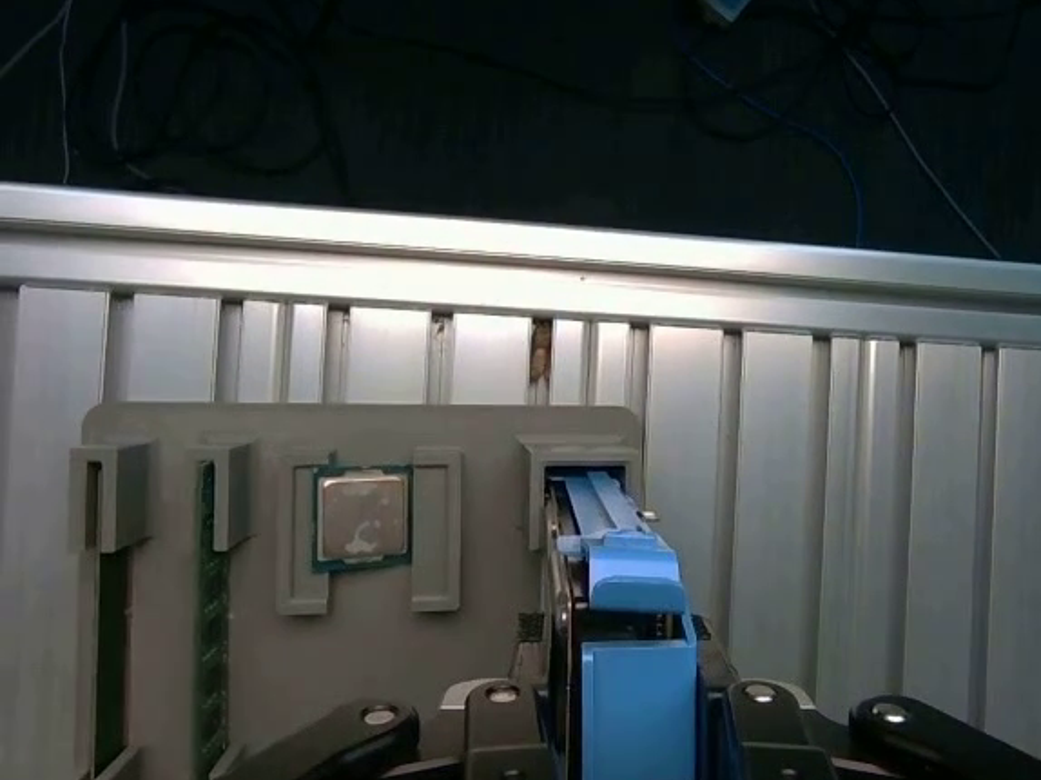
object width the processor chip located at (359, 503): 3.3 cm
